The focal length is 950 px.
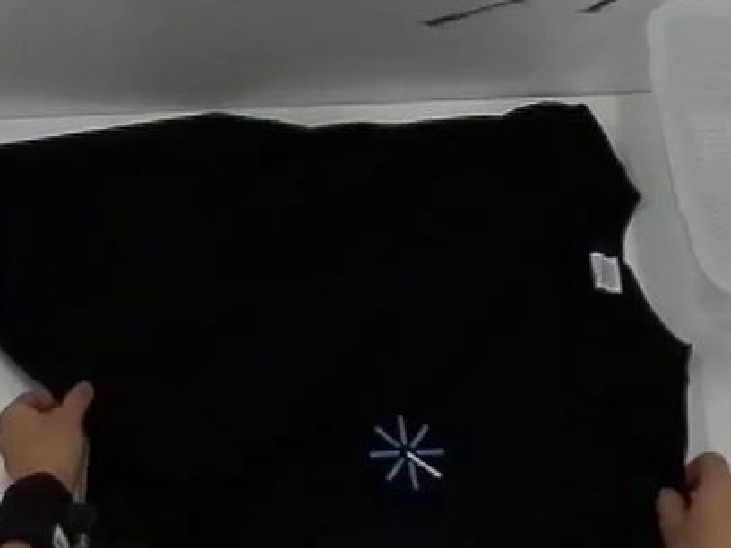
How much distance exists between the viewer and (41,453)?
58.9 centimetres

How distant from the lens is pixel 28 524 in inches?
20.59

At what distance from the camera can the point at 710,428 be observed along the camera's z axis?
736mm

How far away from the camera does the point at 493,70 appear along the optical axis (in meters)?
0.832
